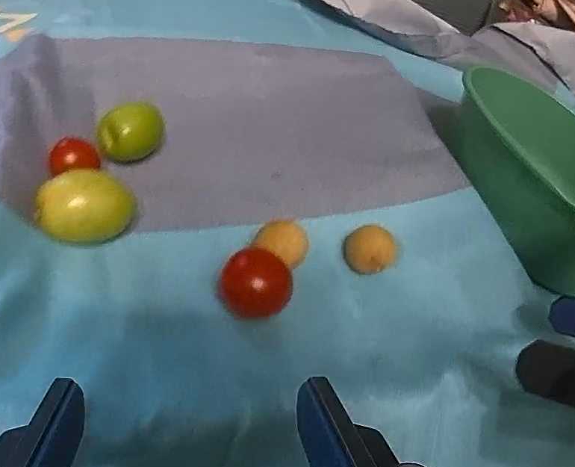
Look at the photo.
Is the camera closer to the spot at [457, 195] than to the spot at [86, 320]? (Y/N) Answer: N
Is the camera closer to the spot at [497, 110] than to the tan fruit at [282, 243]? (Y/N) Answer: N
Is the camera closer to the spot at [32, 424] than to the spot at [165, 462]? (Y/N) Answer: Y
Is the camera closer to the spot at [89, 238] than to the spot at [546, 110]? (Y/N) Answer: Y
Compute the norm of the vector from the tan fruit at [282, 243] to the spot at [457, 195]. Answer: 0.134 m
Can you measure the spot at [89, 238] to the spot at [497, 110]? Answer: 0.355 m
